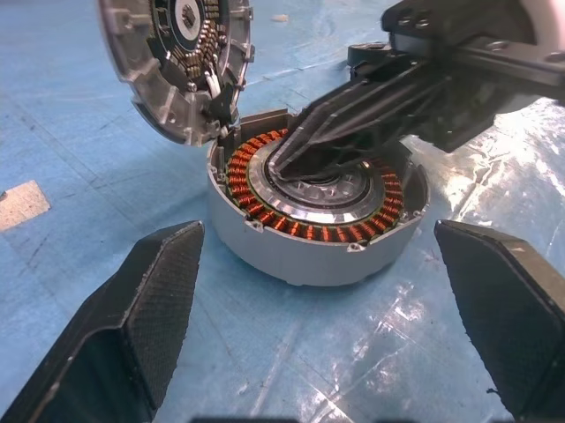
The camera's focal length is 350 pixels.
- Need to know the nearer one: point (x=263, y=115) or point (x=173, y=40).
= point (x=173, y=40)
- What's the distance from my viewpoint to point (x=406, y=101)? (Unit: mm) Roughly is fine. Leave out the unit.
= 126
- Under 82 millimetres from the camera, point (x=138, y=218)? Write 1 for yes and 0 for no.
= 0
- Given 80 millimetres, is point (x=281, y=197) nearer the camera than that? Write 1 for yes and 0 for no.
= 0
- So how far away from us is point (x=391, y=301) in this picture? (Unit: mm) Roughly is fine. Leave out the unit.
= 146
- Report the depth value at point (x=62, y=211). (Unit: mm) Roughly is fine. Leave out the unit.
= 152
